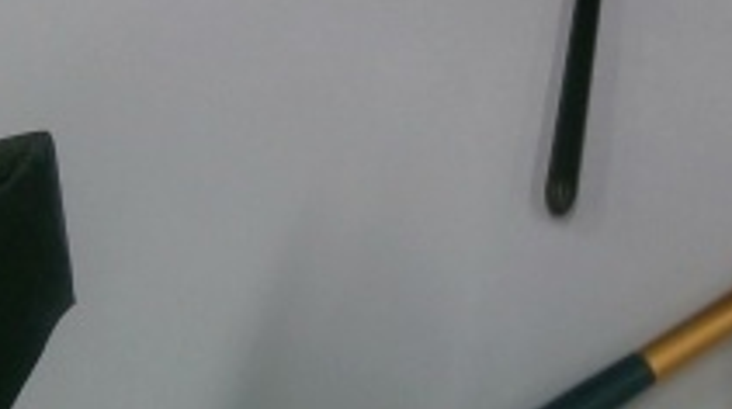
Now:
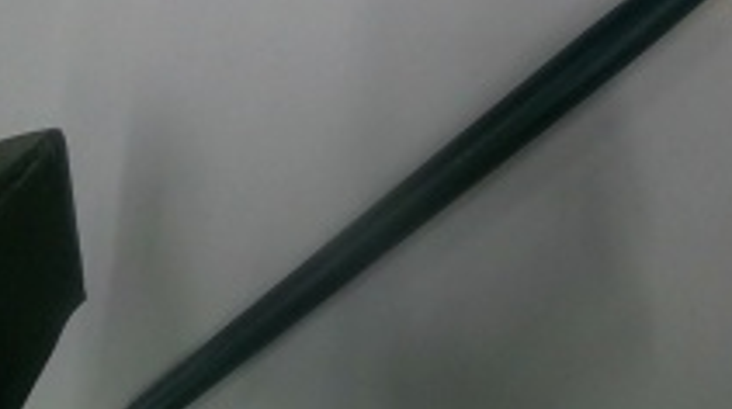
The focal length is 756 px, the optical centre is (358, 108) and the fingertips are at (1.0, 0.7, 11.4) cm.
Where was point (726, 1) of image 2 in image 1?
[665, 396]
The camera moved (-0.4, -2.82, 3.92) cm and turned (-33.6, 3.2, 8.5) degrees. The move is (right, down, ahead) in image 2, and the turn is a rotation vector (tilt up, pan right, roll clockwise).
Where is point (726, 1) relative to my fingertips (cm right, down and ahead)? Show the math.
Match in image 1: (665, 396)
Lens distortion: small
Corrected for the turn = (665, 396) rotated by (33.6, -3.2, -8.5) degrees = (613, -106)
Shift in x = 613 − 726 = -113 px
Pixels from centre = 613 − 358 = 255 px
Depth = (focal length × move right − pixels from centre × move ahead) / shift = (756 × (-0.4) − 255 × 3.92) / (-113) = (-302.4 − 999.6) / (-113) = -1302 / (-113) = 11.5 cm
Right of the camera = (x − centre x) × depth / focal length = (726 − 358) × 11.5 / 756 = 5.6 cm
Down from the camera = (y − centre y) × depth / focal length = (1 − 108) × 11.5 / 756 = -1.6 cm
Offset = (right, down, depth) − fingertips = (5.6, -1.6, 11.5) − (1.0, 0.7, 11.4) = (4.6, -2.3, 0.1) cm
Between the fingers? no
